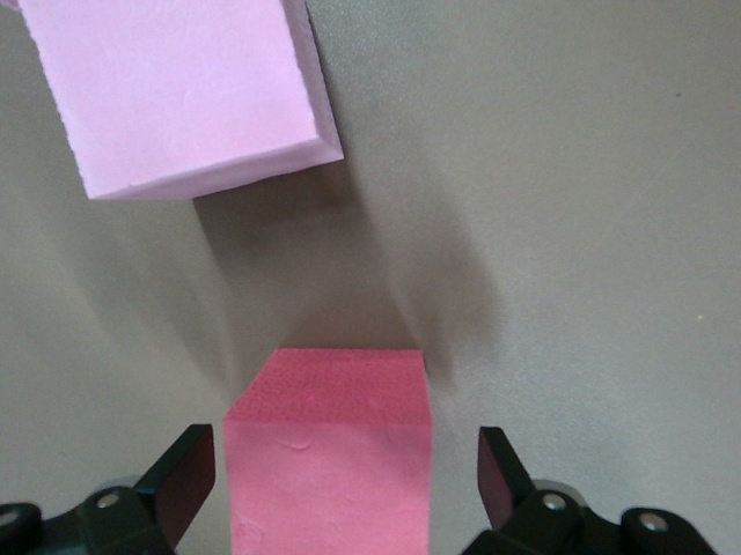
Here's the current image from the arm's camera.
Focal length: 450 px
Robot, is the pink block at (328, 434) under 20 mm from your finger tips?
nope
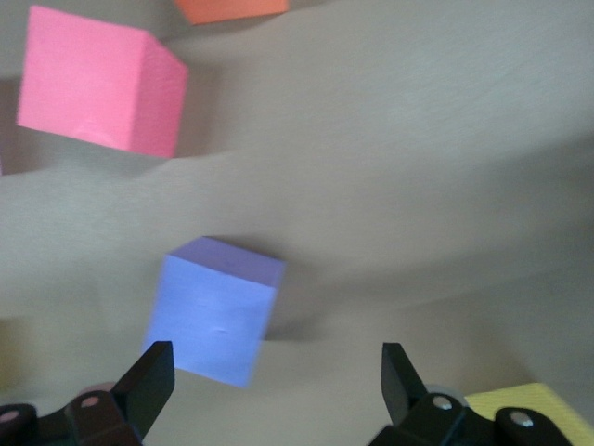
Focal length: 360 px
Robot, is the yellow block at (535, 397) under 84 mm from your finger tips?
nope
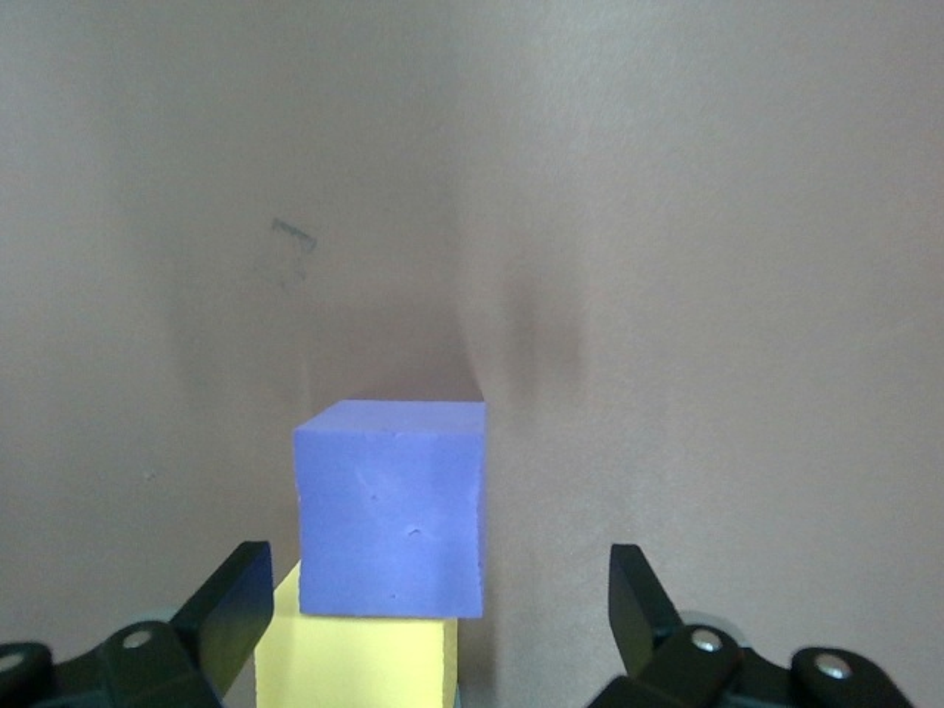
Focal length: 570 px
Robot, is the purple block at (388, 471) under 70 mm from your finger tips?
yep
